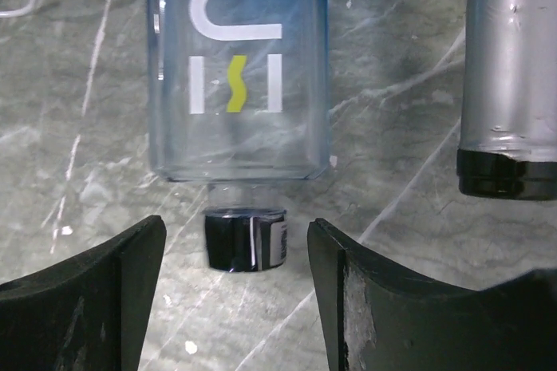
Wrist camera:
1. Straight-line distance, gripper fingertips to the blue-labelled bottle located at column 238, row 123? [centimeters] Roughly is fine. Leave out the unit.
5
2. Straight-line distance, gripper fingertips to the labelled bottle located at column 523, row 25? [centimeters] Roughly is fine. Leave out the unit.
12
